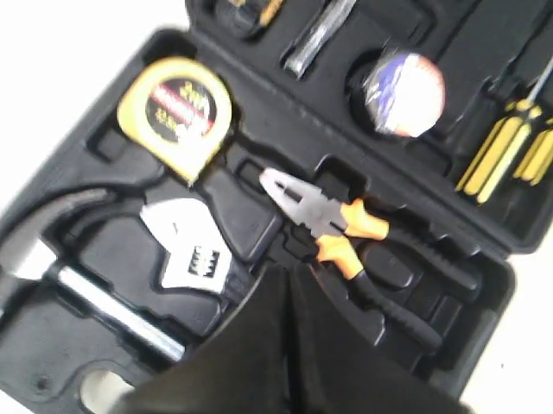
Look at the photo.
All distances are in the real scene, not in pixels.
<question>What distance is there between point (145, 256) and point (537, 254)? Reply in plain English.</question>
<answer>Approximately 25.9 cm.</answer>
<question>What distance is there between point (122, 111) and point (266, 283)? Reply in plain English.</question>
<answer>Approximately 18.1 cm.</answer>
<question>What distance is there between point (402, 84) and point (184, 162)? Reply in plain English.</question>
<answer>Approximately 14.0 cm.</answer>
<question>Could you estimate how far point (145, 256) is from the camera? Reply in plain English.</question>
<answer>Maybe 24.1 cm.</answer>
